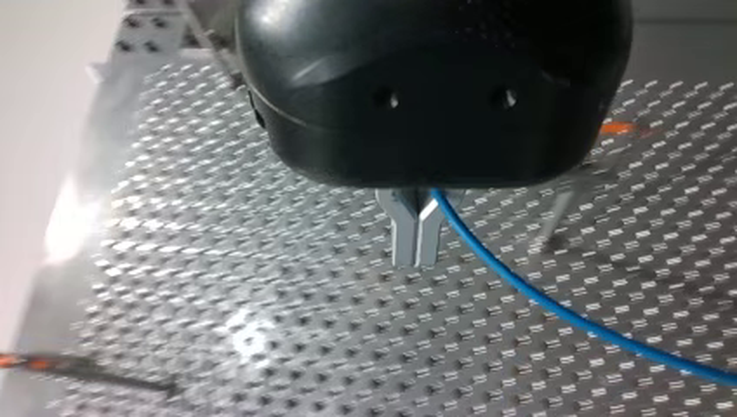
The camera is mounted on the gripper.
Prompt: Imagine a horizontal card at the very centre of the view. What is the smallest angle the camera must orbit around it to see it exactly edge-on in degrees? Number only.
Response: 65

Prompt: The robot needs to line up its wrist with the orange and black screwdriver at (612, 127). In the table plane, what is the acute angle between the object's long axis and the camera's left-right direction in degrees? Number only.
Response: 8

